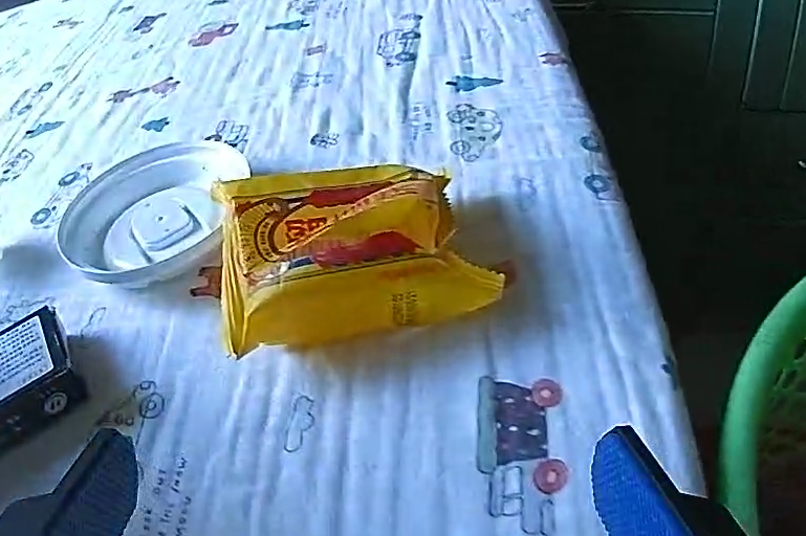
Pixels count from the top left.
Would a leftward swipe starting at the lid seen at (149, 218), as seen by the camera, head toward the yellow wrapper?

No

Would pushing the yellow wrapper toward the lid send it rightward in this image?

No

